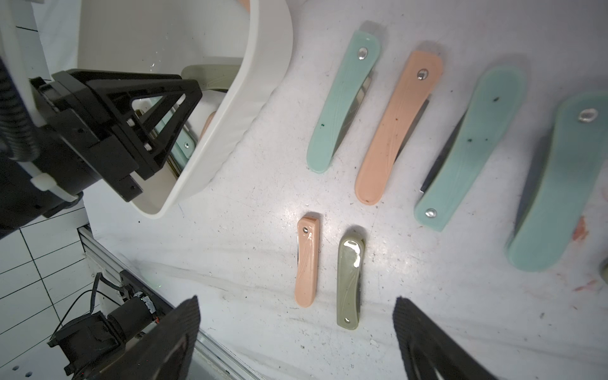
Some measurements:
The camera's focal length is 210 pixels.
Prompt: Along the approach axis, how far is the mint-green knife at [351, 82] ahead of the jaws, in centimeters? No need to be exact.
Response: 10cm

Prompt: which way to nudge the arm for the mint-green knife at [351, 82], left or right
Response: right

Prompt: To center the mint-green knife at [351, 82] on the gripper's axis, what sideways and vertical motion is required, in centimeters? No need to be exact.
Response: right: 4cm; up: 8cm

